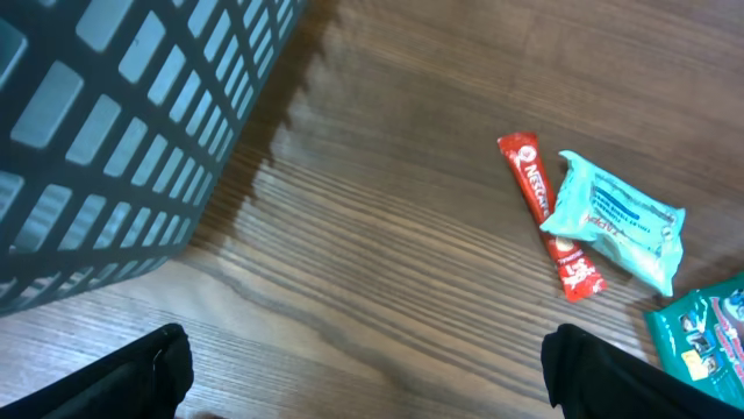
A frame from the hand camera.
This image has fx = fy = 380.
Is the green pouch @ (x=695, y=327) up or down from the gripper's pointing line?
You'd move down.
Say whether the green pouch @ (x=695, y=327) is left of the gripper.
nope
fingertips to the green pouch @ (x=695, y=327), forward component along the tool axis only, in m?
The green pouch @ (x=695, y=327) is 0.168 meters ahead.
